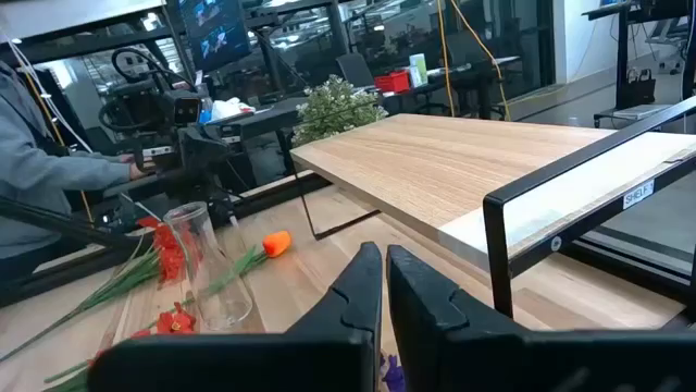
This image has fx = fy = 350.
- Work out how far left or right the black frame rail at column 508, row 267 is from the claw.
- The left/right gap between the gripper fingers and the black frame rail at column 508, row 267 measures 0.062 meters right.
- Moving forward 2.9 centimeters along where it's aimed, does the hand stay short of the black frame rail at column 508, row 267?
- yes
